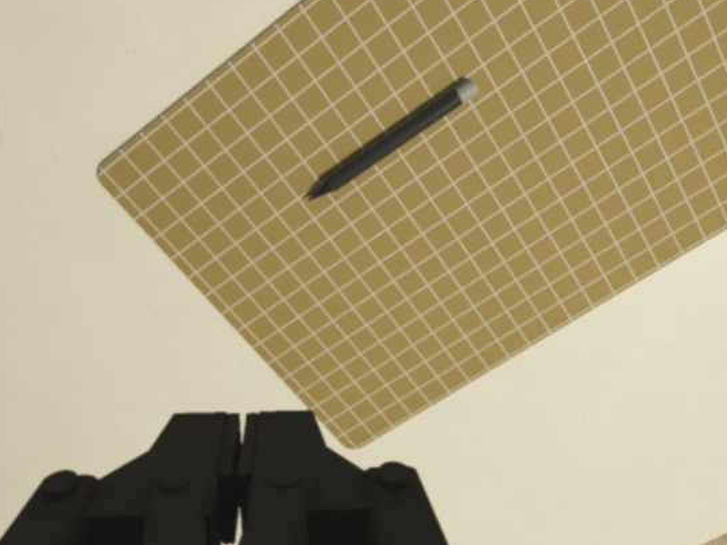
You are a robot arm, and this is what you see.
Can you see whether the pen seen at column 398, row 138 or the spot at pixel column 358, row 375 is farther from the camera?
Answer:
It's the spot at pixel column 358, row 375.
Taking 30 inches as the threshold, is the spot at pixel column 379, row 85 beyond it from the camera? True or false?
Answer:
False
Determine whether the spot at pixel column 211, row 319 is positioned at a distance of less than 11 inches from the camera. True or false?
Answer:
False
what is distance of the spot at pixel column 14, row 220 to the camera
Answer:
Around 14.0 inches.
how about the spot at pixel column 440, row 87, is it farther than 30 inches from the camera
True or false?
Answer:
False
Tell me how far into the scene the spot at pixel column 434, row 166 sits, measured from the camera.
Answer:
Somewhere near 14.4 inches.
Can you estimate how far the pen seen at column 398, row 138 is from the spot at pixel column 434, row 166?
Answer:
1.3 inches or so.
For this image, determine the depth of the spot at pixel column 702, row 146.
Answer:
14.9 inches from the camera.
